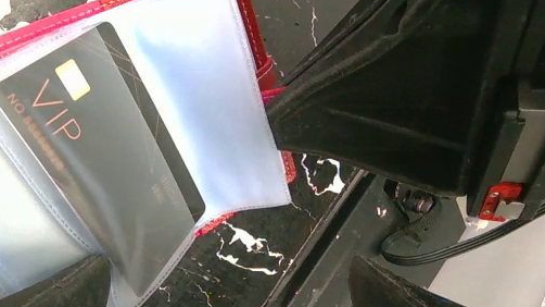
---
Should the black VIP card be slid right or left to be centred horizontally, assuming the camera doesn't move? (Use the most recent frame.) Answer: right
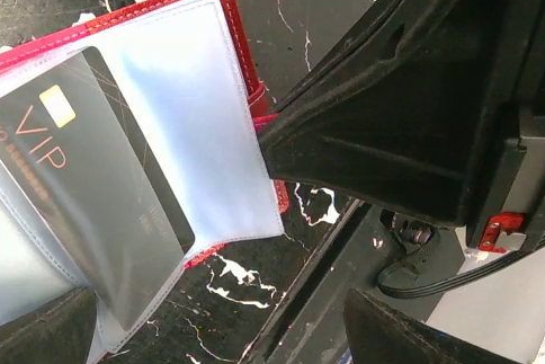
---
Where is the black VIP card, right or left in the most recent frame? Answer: left
